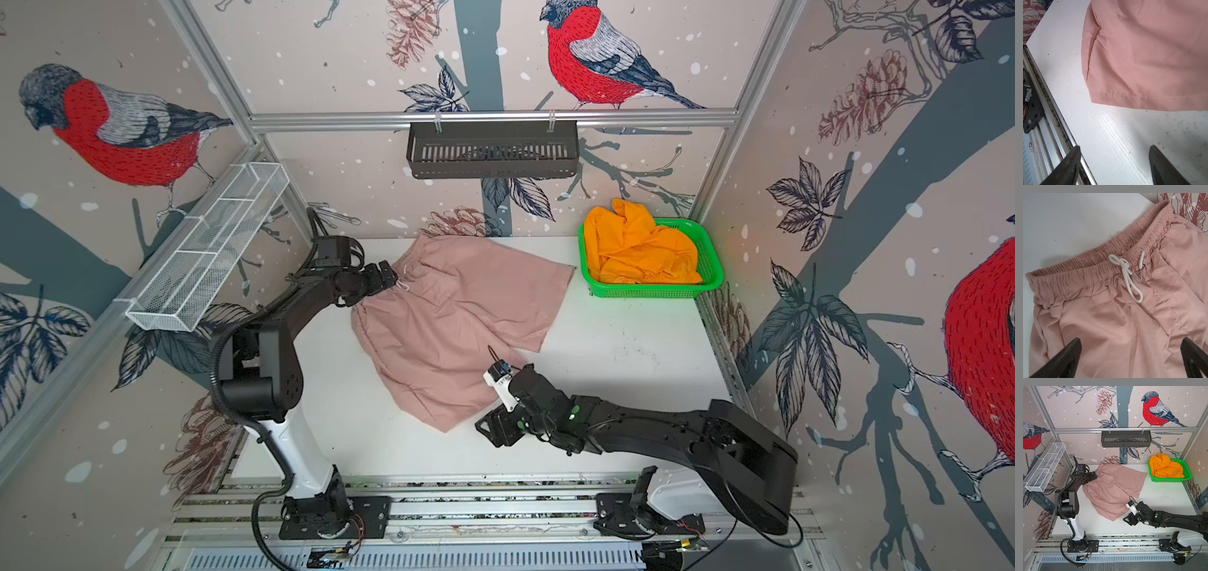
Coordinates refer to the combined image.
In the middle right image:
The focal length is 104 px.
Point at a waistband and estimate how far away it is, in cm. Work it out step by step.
Position in the image: (1095, 268)
Endpoints: (1034, 297), (1169, 225)
Span in pixels = √((1169 − 1034)² + (297 − 225)²) = 153 px
True span ≈ 27.6 cm
Depth = focal length × true span ÷ span in pixels = 104 × 27.6 ÷ 153 = 18.8 cm
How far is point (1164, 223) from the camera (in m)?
0.227
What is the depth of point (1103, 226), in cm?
20.3
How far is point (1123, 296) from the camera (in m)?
0.185
